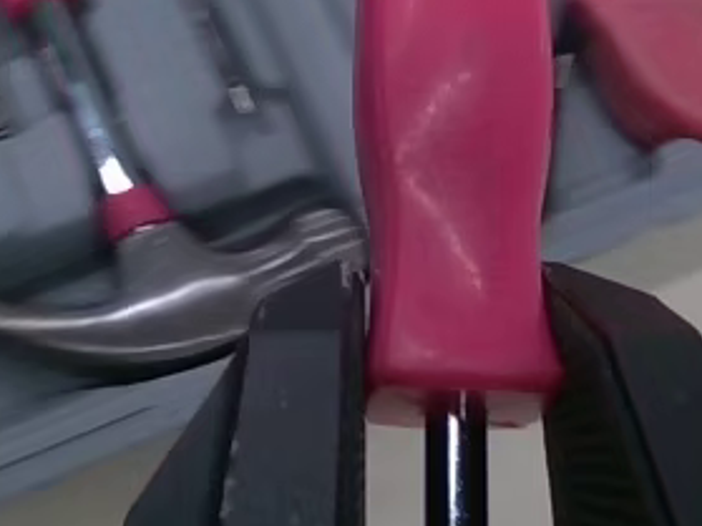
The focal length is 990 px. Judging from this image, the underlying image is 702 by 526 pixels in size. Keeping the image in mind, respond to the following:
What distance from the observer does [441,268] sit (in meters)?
0.09

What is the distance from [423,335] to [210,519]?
0.03m

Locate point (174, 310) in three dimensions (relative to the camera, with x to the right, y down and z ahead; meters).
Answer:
(-0.031, 0.009, 0.175)

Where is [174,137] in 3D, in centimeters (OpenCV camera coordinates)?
(-3.4, -2.4, 18.9)

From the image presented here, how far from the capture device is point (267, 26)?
0.20 meters

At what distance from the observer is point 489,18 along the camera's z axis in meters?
0.10

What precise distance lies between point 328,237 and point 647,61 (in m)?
0.08

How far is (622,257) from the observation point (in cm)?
21.6

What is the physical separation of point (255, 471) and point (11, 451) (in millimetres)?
110

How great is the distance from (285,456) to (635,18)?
171 millimetres

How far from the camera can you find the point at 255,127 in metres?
0.20

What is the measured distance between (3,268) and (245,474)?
0.13m

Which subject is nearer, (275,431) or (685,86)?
(275,431)

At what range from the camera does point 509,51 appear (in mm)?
96

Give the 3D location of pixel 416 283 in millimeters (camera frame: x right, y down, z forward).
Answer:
(6, 2, 91)

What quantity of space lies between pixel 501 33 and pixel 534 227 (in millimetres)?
20

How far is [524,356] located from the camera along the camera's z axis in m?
0.09

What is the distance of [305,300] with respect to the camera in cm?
8.9

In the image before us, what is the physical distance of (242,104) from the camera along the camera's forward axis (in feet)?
0.65
